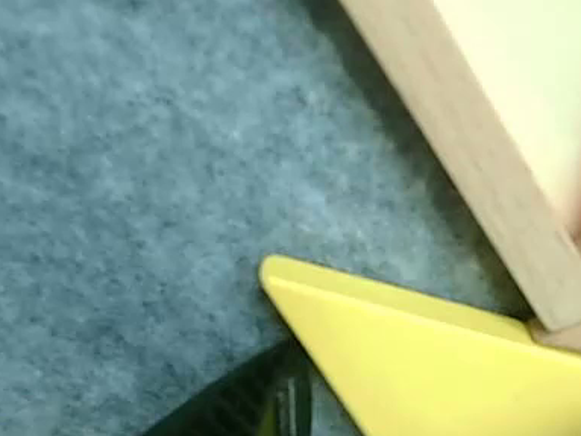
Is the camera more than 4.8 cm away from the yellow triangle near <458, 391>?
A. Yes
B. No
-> A.
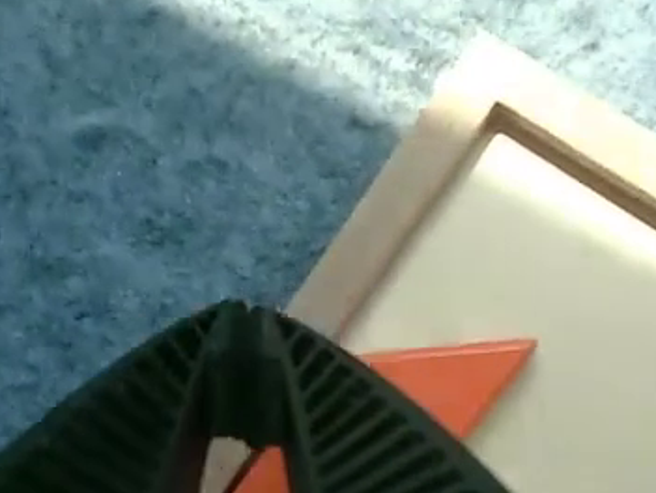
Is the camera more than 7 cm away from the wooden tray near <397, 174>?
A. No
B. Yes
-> B.
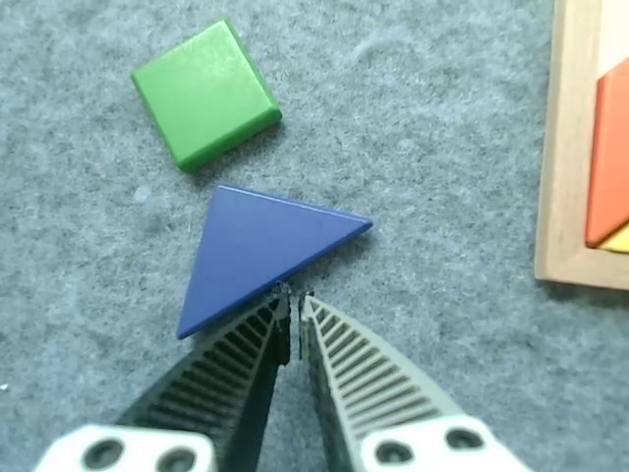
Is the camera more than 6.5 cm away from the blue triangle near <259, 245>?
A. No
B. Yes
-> B.
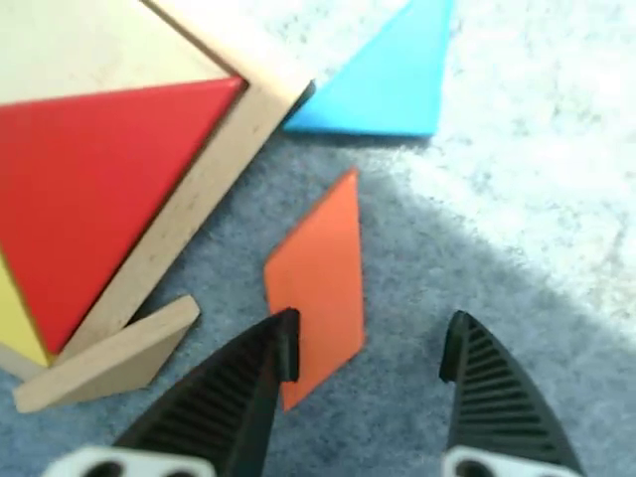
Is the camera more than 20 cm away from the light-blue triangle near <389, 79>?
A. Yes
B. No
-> B.
